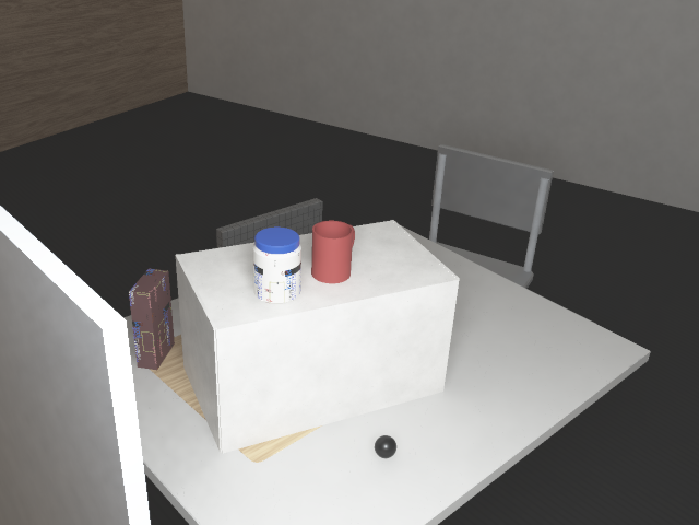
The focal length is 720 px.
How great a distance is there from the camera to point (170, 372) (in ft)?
4.788

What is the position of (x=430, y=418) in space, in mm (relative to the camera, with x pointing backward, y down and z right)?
(-1373, 296, 155)

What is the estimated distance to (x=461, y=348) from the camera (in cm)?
157.8

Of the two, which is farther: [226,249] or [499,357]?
[499,357]

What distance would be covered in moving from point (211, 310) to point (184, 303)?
0.176 meters

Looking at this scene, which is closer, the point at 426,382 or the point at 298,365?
the point at 298,365

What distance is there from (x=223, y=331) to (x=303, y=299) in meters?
0.154

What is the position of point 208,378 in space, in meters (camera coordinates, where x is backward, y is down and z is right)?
(-1.258, 0.201, -0.244)

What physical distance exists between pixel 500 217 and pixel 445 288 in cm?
135.2

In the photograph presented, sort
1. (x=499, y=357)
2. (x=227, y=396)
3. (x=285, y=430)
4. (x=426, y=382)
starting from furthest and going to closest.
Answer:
(x=499, y=357) → (x=426, y=382) → (x=285, y=430) → (x=227, y=396)

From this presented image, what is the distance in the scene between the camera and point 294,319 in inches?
47.24

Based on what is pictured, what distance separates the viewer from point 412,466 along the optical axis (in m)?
1.261

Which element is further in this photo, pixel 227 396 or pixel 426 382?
pixel 426 382

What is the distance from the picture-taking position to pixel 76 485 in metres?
0.795

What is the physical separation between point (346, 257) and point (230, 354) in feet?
0.860

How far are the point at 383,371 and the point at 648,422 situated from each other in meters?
1.680

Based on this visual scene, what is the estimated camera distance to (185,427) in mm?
1324

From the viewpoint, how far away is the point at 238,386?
121.5cm

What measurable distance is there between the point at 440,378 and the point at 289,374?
0.333 meters

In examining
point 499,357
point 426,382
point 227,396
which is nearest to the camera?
point 227,396

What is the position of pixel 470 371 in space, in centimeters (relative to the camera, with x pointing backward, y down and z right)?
(-150.7, 22.7, 25.2)

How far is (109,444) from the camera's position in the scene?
0.660 meters

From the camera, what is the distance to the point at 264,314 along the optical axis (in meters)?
1.188
